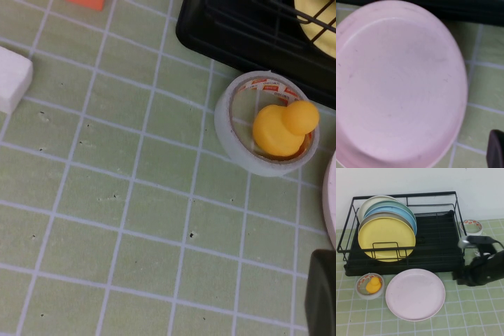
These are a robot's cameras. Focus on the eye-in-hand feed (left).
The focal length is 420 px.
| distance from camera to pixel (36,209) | 268 millimetres |
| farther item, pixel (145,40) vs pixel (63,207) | pixel (145,40) |
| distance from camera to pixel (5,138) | 279 millimetres |
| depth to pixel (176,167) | 308 millimetres |
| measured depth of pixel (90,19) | 335 millimetres |
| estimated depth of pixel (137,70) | 330 millimetres |
